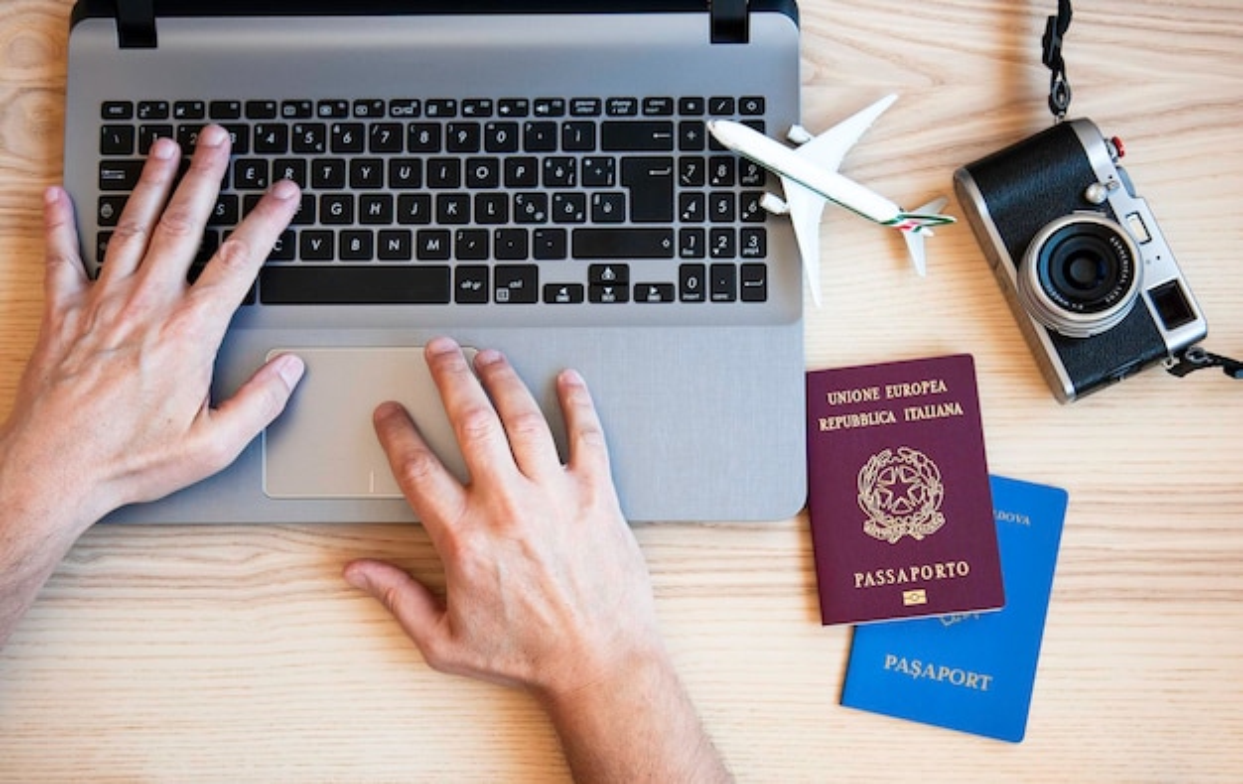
1. What distance separates the keyboard key located at (354, 284) from the camera? Tell me briefly.
That's 0.998 m.
2. Give me a length estimate for the keyboard key located at (354, 284). Tell me briefly.
Roughly 0.097 m.
3. The camera lens width? Tell me briefly.
My estimate is 0.061 m.
4. How long is it, the laptop keyboard? Tell me briefly.
Approximately 0.334 m.
5. For my lab report, what is the width of the white toy airplane? Tell me briefly.
Approximately 0.120 m.
6. How far back from the lens is the white toy airplane? Tell me briefly.
That's 0.984 m.
7. What does the vintage film camera measure lengthwise? Tell me briefly.
It measures roughly 0.127 m.
